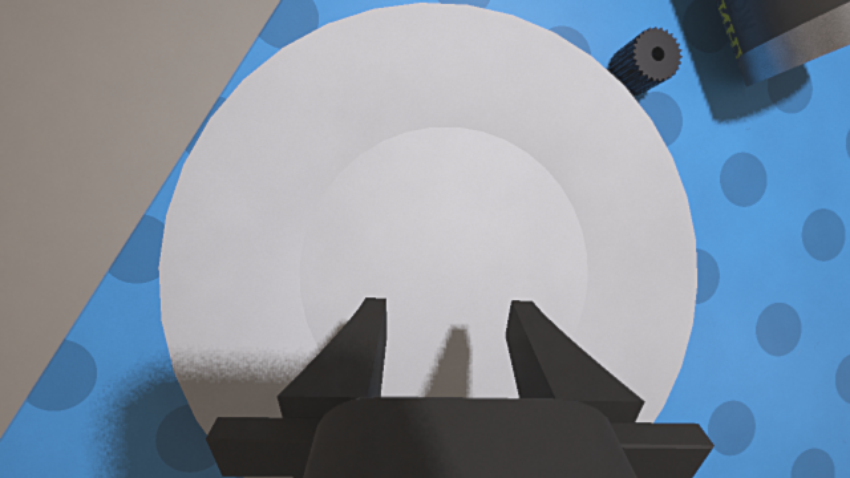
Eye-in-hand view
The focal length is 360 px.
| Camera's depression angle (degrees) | 82 degrees |
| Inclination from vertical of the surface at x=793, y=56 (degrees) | 8 degrees |
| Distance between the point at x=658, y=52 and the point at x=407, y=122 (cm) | 12 cm |
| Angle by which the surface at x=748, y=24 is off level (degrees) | 77 degrees |
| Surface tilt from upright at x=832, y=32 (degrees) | 29 degrees |
